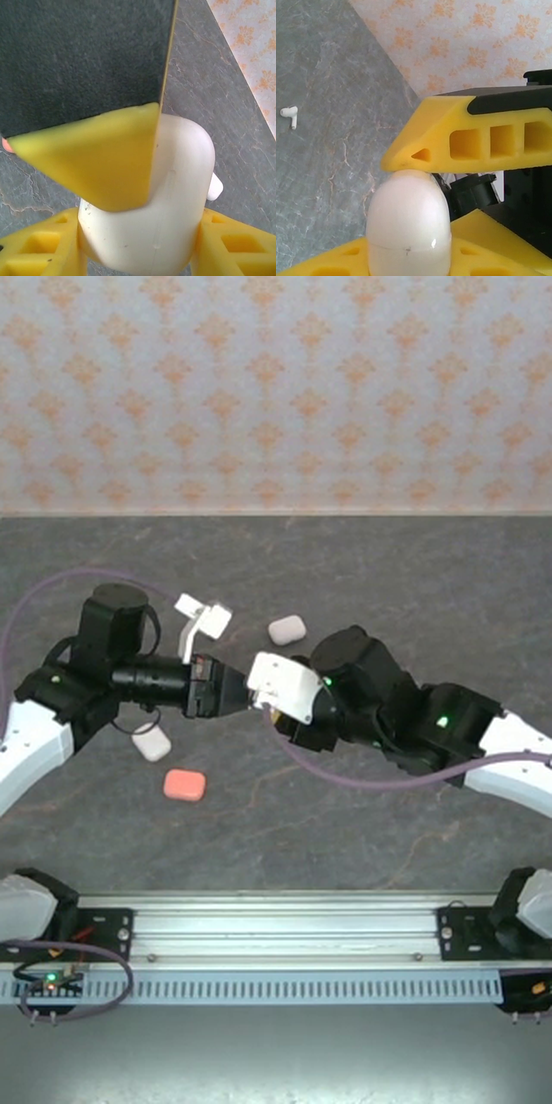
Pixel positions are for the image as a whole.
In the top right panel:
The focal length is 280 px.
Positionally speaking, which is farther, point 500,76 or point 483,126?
point 500,76

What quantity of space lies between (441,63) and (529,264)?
655 millimetres

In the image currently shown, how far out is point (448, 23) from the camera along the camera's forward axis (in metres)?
0.663

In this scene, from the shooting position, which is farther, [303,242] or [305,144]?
[305,144]

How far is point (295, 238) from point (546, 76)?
12.17 inches

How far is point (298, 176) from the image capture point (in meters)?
0.355

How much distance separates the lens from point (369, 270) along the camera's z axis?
64mm

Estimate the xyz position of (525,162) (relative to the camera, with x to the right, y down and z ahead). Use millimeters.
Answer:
(37, 8, 94)

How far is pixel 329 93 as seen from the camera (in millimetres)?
463

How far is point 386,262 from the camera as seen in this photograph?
0.061m

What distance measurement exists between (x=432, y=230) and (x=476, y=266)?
1.6cm

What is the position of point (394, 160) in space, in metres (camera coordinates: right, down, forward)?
(-0.007, 0.008, 0.096)

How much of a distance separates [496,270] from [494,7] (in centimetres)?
65.6

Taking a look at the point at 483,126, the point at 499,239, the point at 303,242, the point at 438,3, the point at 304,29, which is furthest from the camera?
the point at 438,3

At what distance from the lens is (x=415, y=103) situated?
0.690 m

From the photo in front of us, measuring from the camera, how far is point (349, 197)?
405 millimetres

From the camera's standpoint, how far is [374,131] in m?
0.517

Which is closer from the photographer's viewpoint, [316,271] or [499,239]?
[316,271]

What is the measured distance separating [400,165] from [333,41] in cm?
50.2

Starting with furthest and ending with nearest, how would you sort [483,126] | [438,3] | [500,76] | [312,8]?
[500,76] → [438,3] → [312,8] → [483,126]

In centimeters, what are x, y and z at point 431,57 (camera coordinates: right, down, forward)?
(4.3, -20.2, 71.2)

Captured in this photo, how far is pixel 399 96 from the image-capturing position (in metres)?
0.642
